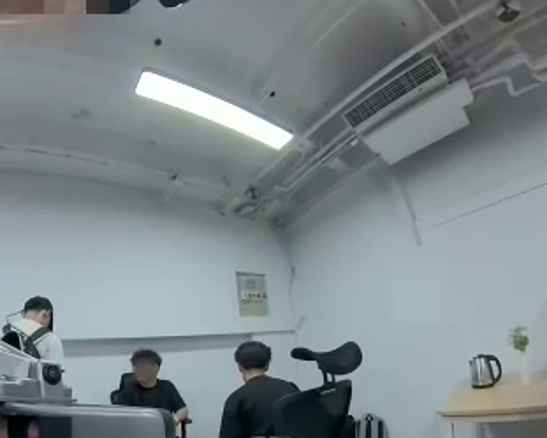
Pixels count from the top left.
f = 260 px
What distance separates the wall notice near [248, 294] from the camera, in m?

3.24 metres, roughly.

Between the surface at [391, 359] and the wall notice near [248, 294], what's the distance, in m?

About 1.86 metres.

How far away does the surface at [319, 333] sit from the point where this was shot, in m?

The surface at [319, 333] sits about 3.18 metres away.

